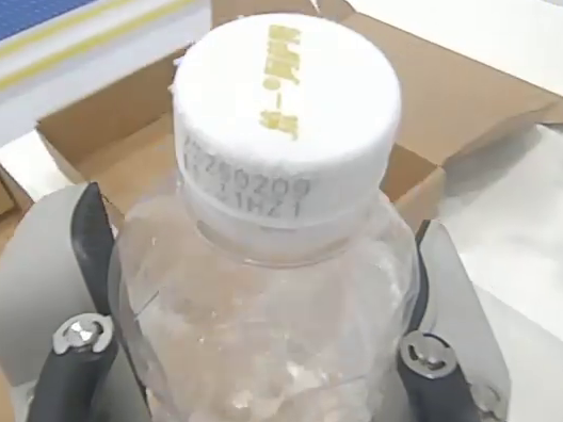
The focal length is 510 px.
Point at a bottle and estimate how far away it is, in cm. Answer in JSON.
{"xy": [262, 282], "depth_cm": 9.2}
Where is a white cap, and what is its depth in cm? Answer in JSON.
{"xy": [286, 107], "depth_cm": 7.6}
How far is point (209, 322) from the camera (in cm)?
9.5
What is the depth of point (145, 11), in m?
2.565
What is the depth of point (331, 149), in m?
0.072
